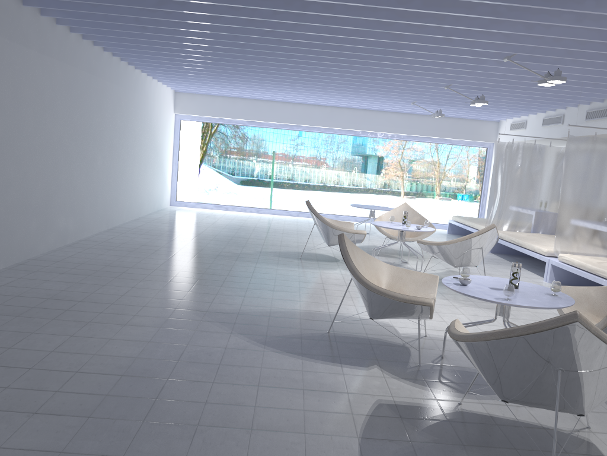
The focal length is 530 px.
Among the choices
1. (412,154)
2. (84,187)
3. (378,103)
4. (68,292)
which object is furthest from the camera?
(412,154)

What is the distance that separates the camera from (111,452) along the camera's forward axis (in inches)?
85.3

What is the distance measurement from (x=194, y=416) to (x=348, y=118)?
951 centimetres

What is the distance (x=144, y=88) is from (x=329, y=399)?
24.7 feet

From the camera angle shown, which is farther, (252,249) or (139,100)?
(139,100)

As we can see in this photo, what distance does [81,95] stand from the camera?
641 cm

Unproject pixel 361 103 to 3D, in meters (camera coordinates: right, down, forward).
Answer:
(1.12, -2.43, 10.23)

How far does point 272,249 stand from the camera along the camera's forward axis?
23.9 ft

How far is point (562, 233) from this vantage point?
6638 mm

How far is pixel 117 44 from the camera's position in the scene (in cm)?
665

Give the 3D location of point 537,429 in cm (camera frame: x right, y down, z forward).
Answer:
(120, 103, 270)

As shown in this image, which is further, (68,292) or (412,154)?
(412,154)

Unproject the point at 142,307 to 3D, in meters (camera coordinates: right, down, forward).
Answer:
(-1.27, 0.63, 4.16)

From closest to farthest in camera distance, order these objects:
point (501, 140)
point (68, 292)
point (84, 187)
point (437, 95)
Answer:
point (68, 292) → point (84, 187) → point (437, 95) → point (501, 140)

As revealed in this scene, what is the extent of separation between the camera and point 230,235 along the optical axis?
323 inches

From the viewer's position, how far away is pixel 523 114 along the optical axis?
32.7 ft

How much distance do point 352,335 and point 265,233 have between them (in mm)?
4958

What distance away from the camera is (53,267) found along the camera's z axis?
517 cm

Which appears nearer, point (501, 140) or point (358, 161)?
point (501, 140)

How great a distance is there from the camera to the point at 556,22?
400cm

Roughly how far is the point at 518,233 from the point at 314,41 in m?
4.97

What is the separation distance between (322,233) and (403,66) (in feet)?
7.48

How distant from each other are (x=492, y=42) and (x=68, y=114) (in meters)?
4.68
